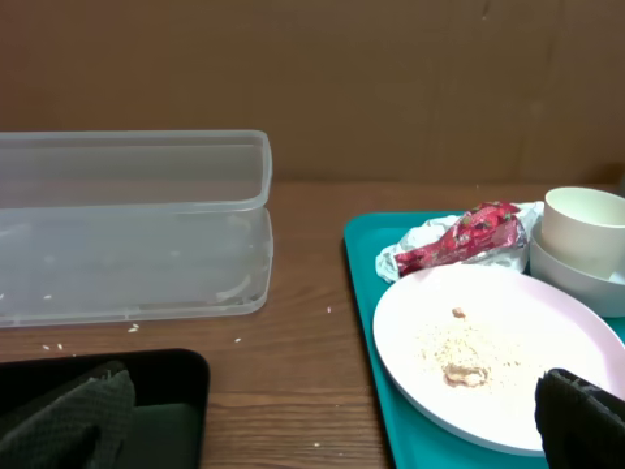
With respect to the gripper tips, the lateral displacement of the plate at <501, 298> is 6 inches right.
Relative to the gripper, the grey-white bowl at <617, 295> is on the right.
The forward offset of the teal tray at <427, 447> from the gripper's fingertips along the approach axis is 4 inches.
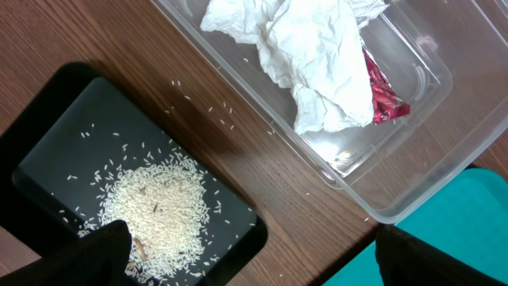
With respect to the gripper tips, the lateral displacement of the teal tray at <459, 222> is 10 inches right.
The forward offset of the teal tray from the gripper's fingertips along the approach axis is 7 inches.
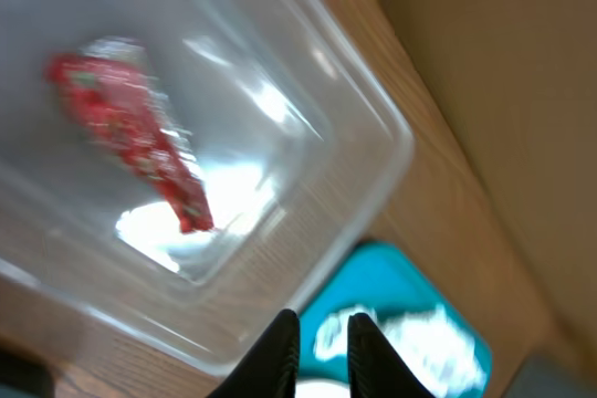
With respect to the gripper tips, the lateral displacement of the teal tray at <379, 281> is 2 inches right.
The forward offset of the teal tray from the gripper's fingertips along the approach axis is 9 inches.
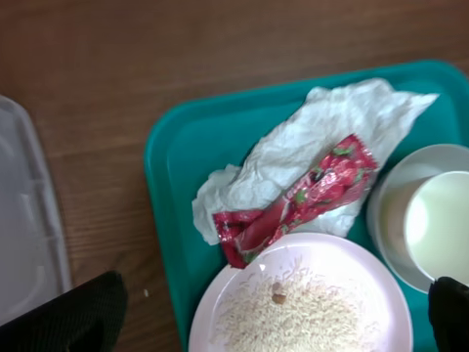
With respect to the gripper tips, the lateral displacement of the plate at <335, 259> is 2 inches right.
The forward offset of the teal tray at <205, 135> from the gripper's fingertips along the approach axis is 8 inches.
